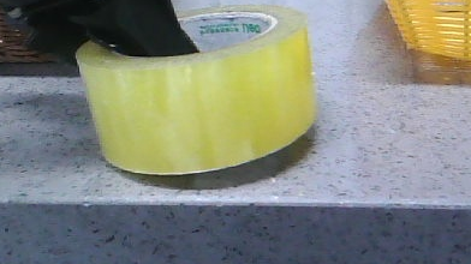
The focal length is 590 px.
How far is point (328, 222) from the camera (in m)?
0.254
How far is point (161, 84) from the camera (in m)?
0.241
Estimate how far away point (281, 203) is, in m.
0.252
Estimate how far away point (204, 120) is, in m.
0.248
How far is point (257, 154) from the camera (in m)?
0.261
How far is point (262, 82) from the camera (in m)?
0.254
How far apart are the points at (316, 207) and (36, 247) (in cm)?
12.6
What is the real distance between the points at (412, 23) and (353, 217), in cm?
15.6
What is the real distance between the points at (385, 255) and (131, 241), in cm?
11.2
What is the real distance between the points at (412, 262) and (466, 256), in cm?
2.4
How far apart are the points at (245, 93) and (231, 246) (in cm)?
6.8
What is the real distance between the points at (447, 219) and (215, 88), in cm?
11.3
